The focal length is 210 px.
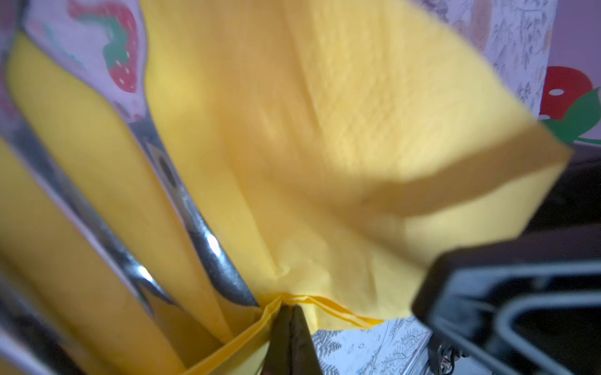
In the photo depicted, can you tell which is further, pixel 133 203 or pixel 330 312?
pixel 330 312

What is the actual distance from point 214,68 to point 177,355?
86 millimetres

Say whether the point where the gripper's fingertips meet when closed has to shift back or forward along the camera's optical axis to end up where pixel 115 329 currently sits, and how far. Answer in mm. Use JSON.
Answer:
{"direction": "back", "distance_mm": 35}

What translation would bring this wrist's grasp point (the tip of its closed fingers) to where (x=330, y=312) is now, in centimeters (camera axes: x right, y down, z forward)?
(2.0, 0.2, 0.9)

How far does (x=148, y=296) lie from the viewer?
0.062 metres

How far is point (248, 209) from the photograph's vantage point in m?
0.074

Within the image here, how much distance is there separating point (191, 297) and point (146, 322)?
13 mm

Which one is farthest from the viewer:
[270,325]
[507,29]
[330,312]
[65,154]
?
[507,29]

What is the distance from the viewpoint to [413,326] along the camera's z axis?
0.642ft

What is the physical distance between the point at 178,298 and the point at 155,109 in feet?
0.175

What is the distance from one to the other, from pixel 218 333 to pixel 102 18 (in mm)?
92

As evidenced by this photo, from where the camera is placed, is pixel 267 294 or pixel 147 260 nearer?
pixel 147 260

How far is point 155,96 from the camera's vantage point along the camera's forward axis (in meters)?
0.057

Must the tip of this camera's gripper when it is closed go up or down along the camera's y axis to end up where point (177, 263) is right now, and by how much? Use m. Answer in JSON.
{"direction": "up", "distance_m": 0.032}

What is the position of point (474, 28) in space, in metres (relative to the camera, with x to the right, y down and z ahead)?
(0.133, -0.114, 0.152)

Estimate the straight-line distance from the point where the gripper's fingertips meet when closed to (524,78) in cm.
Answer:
35.3

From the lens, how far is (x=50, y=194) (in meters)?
0.047

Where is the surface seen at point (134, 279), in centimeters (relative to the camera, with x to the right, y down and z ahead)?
(-4.4, 2.2, 5.9)

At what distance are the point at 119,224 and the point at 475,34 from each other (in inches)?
9.43

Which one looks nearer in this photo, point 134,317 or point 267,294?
point 134,317

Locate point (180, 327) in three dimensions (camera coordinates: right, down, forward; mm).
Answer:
(-36, 40, 69)

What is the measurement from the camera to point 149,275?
0.061 meters

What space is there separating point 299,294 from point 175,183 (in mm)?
67

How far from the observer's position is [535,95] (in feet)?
0.935

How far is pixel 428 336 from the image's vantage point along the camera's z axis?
0.225m

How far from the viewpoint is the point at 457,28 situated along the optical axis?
0.139 m

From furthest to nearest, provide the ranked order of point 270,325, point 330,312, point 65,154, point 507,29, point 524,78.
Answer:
point 524,78
point 507,29
point 330,312
point 270,325
point 65,154
